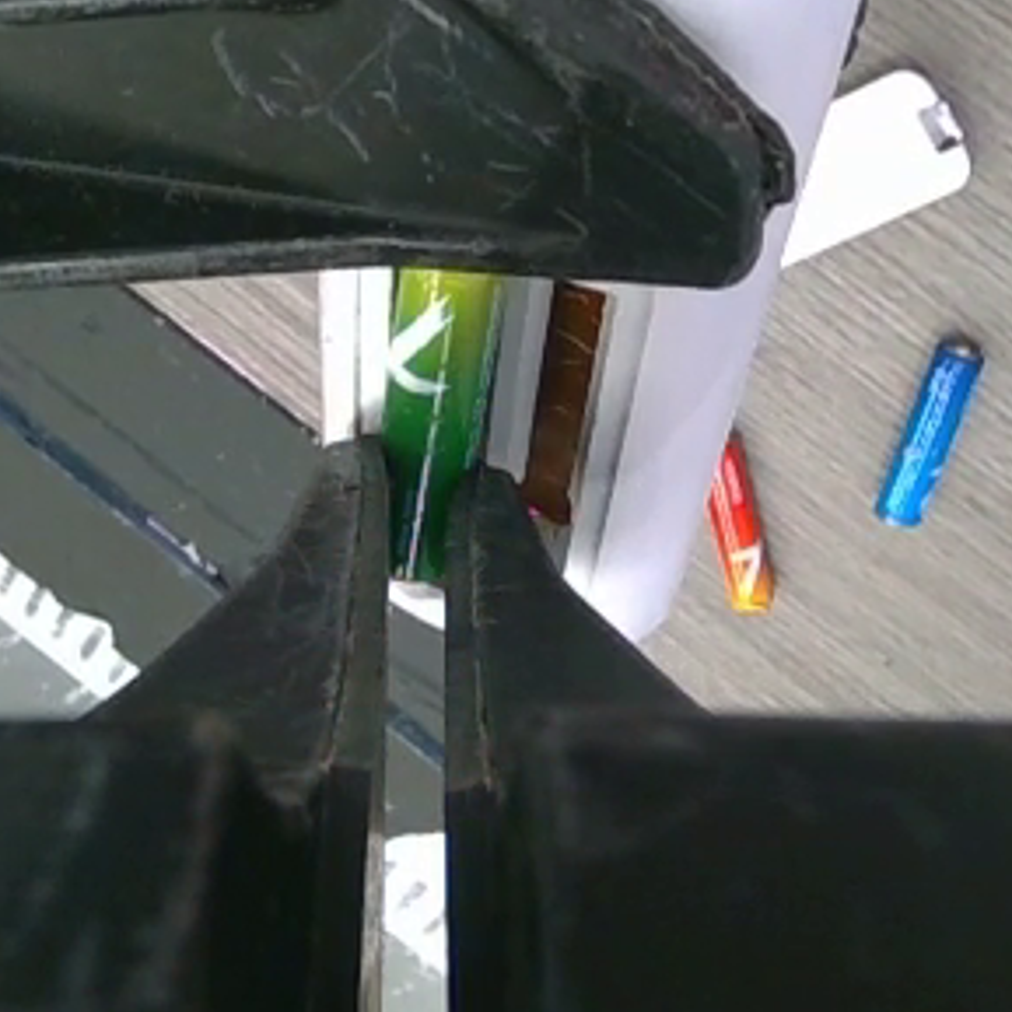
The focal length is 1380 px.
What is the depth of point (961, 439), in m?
0.298
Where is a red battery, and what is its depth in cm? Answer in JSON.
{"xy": [737, 523], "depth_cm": 31.6}
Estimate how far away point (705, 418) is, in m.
0.135
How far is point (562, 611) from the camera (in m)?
0.097
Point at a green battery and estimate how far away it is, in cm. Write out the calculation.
Pixel: (439, 306)
Edges: (382, 420), (486, 429)
Apparent size = sqrt((486 - 382)**2 + (429 - 420)**2) = 104 px
Physical size ~ 1.0 cm
Depth = focal length * physical size / apparent size = 1380 * 1.0 / 104 = 13.3 cm
